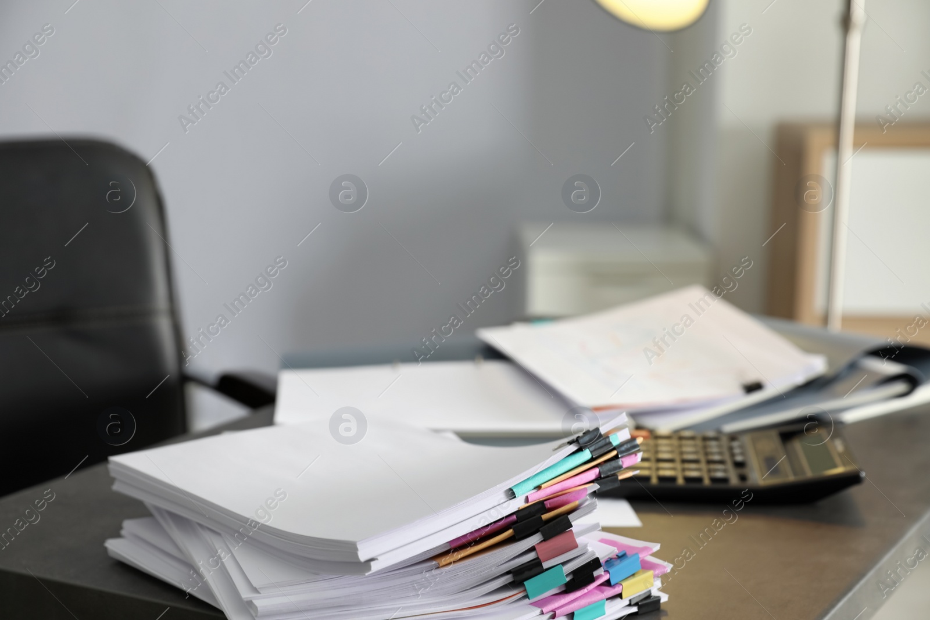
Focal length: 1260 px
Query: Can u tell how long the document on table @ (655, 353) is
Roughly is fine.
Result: 12 in
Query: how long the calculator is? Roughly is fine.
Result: 7 in
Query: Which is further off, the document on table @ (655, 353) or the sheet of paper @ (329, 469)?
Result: the document on table
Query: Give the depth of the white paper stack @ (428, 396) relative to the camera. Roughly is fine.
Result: 40 in
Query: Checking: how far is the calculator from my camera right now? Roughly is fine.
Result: 35 in
